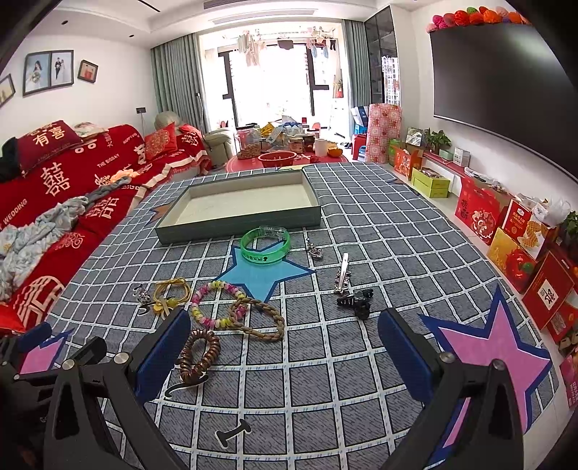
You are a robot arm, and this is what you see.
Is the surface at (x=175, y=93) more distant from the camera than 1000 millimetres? yes
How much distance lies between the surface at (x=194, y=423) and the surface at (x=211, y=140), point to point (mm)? 2746 millimetres
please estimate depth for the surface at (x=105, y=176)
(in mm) I'd say 1334 millimetres.
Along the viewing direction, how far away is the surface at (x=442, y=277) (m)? Around 0.240 metres.
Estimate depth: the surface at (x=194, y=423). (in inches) Roughly 5.2 inches.
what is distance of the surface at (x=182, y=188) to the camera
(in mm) It's about 615 millimetres away.
